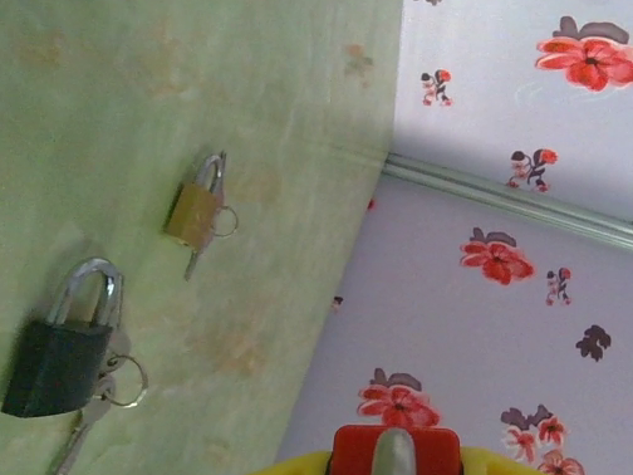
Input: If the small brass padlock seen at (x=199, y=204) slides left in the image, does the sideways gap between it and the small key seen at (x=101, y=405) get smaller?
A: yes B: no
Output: A
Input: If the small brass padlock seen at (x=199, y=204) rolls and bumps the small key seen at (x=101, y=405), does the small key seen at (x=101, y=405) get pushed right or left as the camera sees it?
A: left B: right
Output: A
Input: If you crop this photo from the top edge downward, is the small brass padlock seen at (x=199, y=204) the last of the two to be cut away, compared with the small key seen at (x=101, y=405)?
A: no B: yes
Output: A
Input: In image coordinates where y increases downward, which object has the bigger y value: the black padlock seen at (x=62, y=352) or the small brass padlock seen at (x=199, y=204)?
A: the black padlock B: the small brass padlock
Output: A
